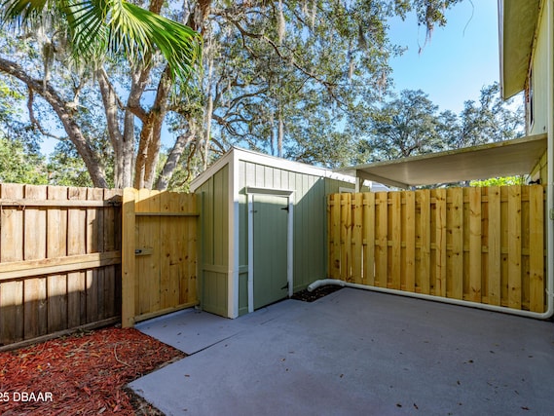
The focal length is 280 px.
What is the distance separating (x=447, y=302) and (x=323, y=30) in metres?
5.89

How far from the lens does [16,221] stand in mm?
2778

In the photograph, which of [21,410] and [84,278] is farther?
[84,278]

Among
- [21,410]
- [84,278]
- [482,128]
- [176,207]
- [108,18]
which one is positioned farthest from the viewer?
[482,128]

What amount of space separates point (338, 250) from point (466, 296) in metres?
2.15

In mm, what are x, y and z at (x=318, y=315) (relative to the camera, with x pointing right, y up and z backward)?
(570, -1448, -3754)

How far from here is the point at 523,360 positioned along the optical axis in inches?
95.8

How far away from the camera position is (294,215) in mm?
4739

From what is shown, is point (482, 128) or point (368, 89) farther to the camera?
point (482, 128)

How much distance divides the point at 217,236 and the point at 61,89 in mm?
7679

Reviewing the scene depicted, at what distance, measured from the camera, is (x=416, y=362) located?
2.45 meters

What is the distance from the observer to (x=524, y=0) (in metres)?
3.89

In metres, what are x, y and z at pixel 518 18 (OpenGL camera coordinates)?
(3.81, 2.99, -4.28)

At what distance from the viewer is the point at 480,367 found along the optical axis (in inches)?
92.2

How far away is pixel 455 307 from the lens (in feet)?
12.9

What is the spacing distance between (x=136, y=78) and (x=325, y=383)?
7508 millimetres

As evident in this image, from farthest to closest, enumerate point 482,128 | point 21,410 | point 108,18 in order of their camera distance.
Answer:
point 482,128 > point 108,18 > point 21,410

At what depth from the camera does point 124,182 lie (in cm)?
679

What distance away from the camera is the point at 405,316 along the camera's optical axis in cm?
364

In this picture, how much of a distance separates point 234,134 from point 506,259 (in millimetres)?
8511

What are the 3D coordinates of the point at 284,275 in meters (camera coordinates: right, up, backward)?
(0.13, -1.09, -4.50)

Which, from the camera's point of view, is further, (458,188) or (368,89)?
(368,89)

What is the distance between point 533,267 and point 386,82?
4666 millimetres
